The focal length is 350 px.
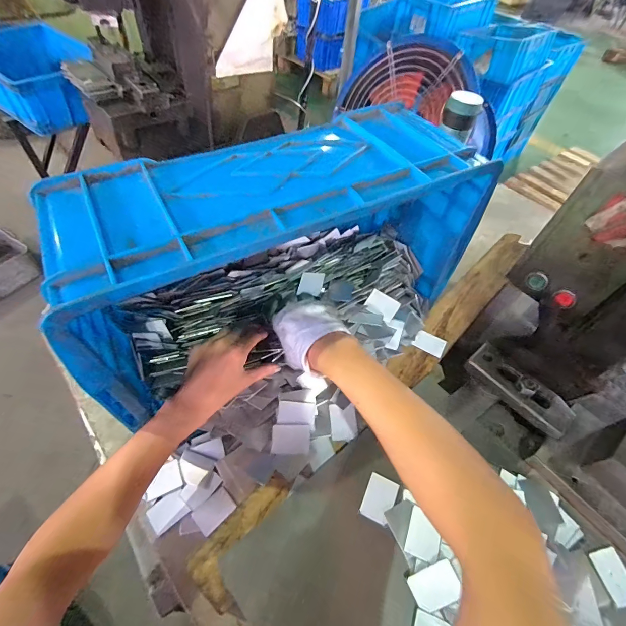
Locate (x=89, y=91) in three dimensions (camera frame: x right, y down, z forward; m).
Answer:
(-0.641, -0.634, 0.994)

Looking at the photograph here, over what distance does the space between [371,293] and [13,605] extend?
1.582 ft

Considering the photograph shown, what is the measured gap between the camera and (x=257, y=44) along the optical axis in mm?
1086

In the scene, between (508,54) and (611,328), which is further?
(508,54)

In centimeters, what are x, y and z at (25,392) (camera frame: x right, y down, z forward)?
(-103.0, 28.4, 124.2)

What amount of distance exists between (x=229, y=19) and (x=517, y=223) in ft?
3.303

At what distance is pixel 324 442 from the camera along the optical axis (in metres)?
0.439

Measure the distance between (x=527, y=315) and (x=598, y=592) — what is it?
1.370 ft

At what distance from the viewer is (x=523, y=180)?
2.110m

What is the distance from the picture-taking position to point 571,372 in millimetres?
503

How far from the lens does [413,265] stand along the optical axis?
545mm

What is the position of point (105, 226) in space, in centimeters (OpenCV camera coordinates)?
(-17.0, -7.1, 28.5)

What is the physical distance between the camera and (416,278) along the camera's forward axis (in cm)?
55.1

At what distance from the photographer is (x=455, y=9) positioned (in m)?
1.624

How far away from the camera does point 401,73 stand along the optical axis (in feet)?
3.422

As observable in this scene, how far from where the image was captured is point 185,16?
90.7 centimetres

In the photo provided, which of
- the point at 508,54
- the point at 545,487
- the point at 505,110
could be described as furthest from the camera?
the point at 505,110

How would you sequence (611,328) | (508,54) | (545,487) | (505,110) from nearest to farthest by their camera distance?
(545,487)
(611,328)
(508,54)
(505,110)

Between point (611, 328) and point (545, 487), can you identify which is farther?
point (611, 328)

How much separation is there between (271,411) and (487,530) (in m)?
0.289

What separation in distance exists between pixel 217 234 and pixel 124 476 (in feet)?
0.831

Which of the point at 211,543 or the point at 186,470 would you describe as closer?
the point at 211,543

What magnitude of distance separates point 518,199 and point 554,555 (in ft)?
2.720
